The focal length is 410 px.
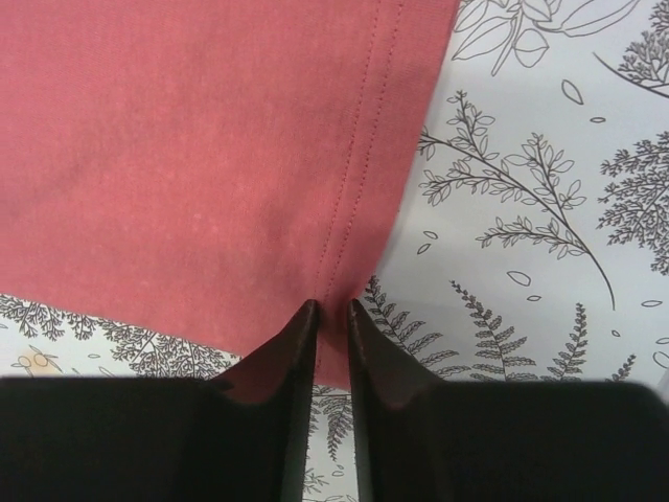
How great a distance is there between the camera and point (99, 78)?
134 millimetres

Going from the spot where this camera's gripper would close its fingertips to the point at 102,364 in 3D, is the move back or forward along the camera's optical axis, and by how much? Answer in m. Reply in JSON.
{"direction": "forward", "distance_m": 0.030}

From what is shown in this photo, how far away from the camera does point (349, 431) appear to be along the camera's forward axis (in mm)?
172

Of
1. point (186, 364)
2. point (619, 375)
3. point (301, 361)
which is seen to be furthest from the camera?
point (186, 364)

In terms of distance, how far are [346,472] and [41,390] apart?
173 millimetres

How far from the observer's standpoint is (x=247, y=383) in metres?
0.075

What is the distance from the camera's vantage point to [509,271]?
0.139m

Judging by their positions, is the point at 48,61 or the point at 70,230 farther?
the point at 70,230

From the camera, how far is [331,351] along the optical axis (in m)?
0.159

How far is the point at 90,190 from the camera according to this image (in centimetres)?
15.0

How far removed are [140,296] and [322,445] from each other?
0.099m

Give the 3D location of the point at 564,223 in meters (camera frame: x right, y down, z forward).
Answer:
(0.074, -0.010, 0.131)

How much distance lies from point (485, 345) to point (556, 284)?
0.033 metres

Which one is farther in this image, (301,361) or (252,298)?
(252,298)

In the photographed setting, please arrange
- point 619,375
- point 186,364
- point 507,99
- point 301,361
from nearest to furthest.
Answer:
point 301,361 < point 507,99 < point 619,375 < point 186,364

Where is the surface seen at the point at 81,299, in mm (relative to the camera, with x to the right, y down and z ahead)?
(-105, 18, 168)

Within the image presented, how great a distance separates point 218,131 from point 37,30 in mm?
67

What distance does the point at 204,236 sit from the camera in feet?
0.492

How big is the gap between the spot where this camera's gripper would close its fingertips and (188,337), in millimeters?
62

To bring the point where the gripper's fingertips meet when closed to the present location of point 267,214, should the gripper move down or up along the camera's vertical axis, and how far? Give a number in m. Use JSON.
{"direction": "up", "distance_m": 0.033}

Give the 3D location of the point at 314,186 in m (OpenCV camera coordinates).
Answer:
(-0.007, -0.023, 0.138)

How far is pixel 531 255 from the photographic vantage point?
13.6 cm

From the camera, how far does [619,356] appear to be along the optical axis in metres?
0.143

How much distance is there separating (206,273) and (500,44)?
12.3cm

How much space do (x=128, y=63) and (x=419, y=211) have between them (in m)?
0.106

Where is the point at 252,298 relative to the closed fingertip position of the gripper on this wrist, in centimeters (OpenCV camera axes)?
(-3.0, -0.3, 0.7)

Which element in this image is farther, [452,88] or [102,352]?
[102,352]
